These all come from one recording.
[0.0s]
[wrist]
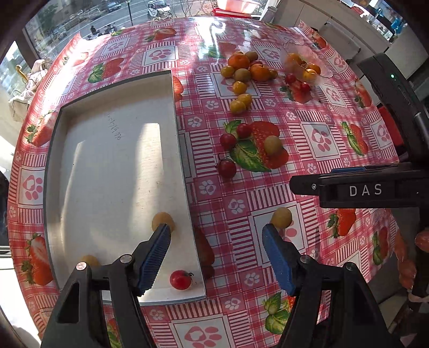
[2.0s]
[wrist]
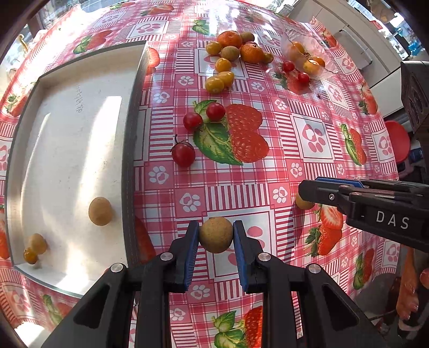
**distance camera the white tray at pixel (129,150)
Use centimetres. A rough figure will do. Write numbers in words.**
thirteen centimetres

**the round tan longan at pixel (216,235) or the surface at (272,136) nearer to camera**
the round tan longan at pixel (216,235)

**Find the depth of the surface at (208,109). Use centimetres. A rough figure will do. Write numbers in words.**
sixteen centimetres

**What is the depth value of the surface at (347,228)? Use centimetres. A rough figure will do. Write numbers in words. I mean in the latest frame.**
nineteen centimetres

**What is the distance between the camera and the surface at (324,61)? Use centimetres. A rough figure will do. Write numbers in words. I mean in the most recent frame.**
twenty-two centimetres

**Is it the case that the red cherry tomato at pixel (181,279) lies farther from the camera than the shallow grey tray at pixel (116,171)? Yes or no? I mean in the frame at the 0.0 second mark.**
no

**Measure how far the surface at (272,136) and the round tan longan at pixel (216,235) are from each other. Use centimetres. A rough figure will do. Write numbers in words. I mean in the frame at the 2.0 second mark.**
fourteen centimetres

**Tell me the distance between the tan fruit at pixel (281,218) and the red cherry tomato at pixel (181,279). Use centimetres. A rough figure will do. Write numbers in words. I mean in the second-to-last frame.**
thirteen centimetres

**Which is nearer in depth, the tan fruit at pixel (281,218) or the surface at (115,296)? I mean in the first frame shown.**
the surface at (115,296)

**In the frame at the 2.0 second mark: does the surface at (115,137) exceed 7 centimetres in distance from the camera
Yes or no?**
yes

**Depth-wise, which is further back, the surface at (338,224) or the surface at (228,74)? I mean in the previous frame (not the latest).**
the surface at (228,74)

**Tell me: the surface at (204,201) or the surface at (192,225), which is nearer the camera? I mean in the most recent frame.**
the surface at (192,225)

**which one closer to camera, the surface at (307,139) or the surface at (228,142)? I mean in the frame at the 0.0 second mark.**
the surface at (228,142)

